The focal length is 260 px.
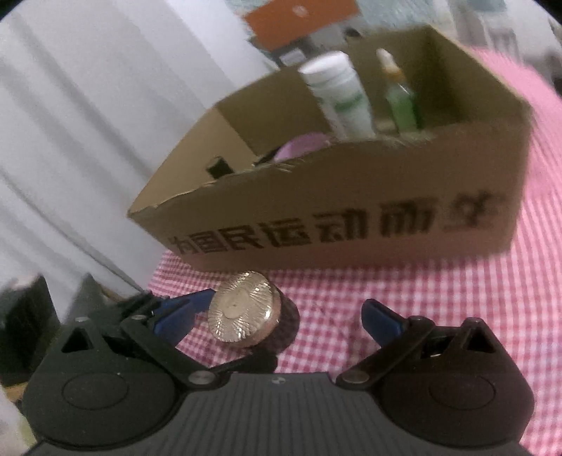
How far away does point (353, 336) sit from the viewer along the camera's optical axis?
16.3 centimetres

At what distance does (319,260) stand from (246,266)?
7.6 centimetres

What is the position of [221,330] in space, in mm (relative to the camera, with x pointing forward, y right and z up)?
(150, -34, -55)

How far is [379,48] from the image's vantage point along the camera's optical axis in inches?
8.32

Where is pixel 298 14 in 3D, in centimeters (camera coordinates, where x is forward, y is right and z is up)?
(74.1, 7.7, 87.3)

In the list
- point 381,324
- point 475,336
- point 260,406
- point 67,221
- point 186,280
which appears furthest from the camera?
point 67,221

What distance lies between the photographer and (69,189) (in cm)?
79.5

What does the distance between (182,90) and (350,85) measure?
1308 mm

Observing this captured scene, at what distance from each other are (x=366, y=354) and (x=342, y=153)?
12.1cm

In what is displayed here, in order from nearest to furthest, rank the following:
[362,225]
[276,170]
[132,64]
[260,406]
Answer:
1. [260,406]
2. [276,170]
3. [362,225]
4. [132,64]

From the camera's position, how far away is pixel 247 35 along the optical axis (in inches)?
52.45

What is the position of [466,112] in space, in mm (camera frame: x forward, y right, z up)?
(161, 158, 107)

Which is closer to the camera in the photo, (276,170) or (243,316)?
(276,170)

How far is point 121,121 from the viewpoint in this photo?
3.149 ft

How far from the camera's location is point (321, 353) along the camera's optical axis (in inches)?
6.61

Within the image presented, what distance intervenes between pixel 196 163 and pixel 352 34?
95.0 cm

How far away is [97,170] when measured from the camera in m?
0.90

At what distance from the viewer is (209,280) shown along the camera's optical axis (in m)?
0.28

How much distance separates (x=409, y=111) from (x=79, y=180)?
1.13 meters

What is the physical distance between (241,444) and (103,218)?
1161 millimetres

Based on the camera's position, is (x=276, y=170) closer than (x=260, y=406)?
No

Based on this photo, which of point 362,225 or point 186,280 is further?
point 186,280

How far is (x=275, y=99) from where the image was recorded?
30.6 centimetres
